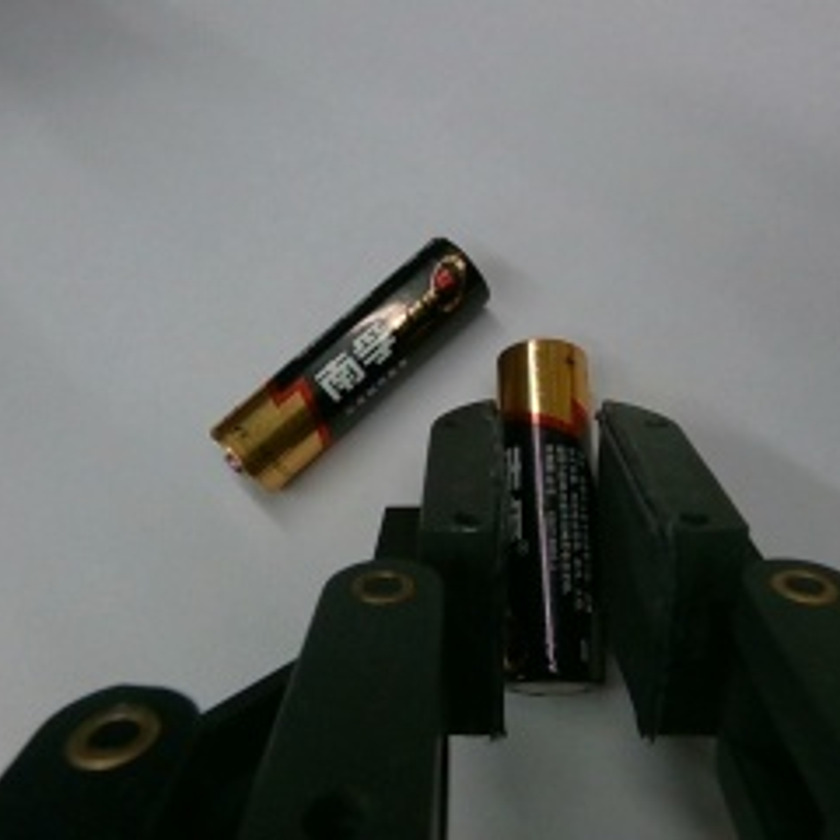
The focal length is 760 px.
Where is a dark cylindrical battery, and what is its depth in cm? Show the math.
Position in the image: (551, 645)
Edge pixels: (544, 340), (553, 690)
Span in pixels = sqrt((553 - 544)^2 + (690 - 340)^2) = 350 px
True span: about 4.1 cm
Depth = focal length * true span / span in pixels = 760 * 4.1 / 350 = 8.9 cm
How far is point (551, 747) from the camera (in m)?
0.098
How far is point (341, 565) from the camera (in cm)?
11.5
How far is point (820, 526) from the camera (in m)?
0.104
